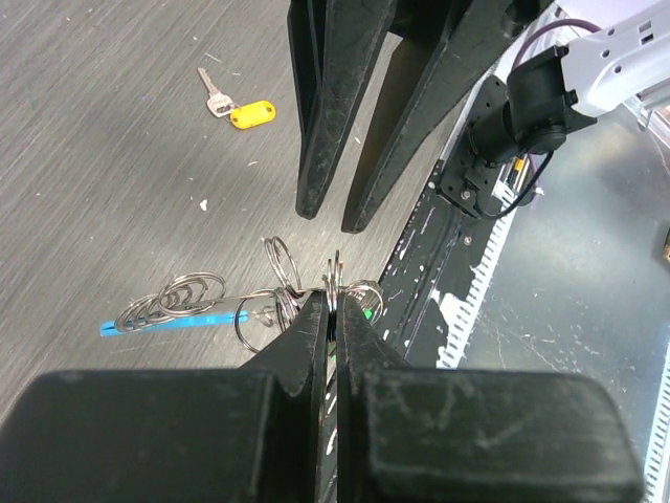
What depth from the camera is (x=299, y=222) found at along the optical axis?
0.419m

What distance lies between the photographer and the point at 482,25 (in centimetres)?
10.3

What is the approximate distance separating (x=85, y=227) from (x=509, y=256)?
466mm

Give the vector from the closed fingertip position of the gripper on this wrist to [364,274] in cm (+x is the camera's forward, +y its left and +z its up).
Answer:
(28.8, -3.4, -0.5)

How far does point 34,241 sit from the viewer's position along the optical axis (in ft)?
1.076

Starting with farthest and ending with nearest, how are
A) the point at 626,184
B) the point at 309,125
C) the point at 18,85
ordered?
the point at 626,184, the point at 18,85, the point at 309,125

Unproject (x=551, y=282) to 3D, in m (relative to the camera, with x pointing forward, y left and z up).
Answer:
(0.538, -0.285, -0.038)

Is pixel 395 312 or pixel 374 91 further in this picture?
pixel 374 91

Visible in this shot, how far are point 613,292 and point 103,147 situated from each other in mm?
660

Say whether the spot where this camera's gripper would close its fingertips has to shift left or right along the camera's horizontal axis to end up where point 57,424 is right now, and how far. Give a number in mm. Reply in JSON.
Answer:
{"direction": "left", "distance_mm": 19}

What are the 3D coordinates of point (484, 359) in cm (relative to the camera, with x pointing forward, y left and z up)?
(47.7, -17.4, -12.4)

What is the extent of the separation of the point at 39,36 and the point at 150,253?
8.29 inches

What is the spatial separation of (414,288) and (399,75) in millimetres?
343

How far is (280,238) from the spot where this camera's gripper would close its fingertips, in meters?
0.259

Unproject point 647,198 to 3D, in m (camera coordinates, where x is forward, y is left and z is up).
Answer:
(0.647, -0.498, 0.087)

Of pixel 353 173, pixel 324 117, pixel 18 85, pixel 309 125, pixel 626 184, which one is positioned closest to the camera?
pixel 324 117

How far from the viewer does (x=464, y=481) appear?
2.9 cm

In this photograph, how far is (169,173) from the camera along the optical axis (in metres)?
0.377

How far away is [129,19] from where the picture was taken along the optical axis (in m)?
0.385

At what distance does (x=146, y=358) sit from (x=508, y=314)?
0.404 meters

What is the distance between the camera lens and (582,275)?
562 millimetres

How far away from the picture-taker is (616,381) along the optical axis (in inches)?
21.80

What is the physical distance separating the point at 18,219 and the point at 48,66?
13.7 cm

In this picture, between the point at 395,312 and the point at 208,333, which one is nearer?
the point at 208,333

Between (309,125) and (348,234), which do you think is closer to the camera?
(309,125)

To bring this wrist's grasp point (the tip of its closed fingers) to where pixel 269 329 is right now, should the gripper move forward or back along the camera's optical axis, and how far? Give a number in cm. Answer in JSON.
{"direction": "forward", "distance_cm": 24.0}

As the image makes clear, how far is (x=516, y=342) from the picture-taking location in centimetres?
49.9
